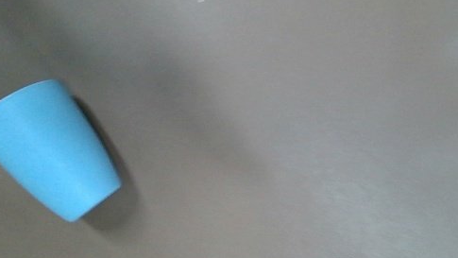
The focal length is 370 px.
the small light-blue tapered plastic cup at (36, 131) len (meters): 0.103
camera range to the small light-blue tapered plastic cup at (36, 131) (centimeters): 27.4
